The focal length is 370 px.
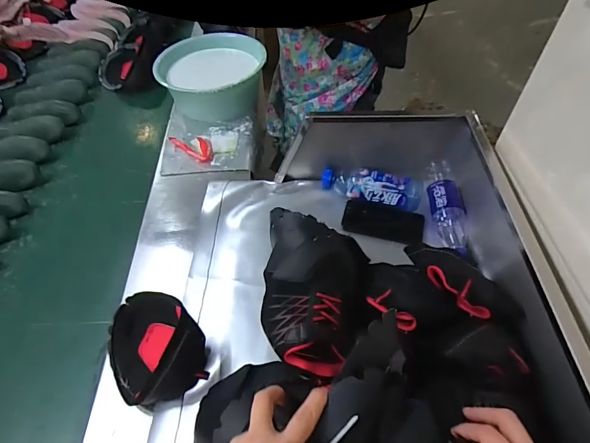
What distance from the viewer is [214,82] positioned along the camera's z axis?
40.93 inches

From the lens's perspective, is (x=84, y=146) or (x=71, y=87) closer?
(x=84, y=146)

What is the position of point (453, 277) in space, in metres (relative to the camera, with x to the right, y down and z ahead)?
(0.229, 0.081, 0.540)

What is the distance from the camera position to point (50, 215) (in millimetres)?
878

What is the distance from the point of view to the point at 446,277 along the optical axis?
543mm

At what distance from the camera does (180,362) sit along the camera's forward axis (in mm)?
559

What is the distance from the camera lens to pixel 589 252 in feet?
1.549

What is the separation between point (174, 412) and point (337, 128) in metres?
0.621

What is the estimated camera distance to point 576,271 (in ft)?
1.621

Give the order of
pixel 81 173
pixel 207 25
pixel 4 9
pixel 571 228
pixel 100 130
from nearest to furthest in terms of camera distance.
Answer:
pixel 571 228 < pixel 81 173 < pixel 100 130 < pixel 207 25 < pixel 4 9

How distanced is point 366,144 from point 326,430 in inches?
24.78

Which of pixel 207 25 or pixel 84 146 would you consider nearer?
pixel 84 146

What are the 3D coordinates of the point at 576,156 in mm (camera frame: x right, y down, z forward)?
(365, -84, 487)

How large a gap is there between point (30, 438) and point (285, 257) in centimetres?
57.9

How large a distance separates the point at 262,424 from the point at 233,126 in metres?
0.840

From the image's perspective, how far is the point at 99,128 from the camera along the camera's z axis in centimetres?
106.3

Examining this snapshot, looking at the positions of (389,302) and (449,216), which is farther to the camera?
(449,216)

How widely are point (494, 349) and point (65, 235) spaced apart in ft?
2.915

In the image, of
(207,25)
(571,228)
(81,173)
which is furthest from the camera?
(207,25)

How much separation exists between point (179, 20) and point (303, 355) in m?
1.370

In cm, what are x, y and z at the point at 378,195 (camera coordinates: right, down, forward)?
(17.4, -5.5, 77.7)

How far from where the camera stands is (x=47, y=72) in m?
1.162

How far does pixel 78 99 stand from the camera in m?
1.126
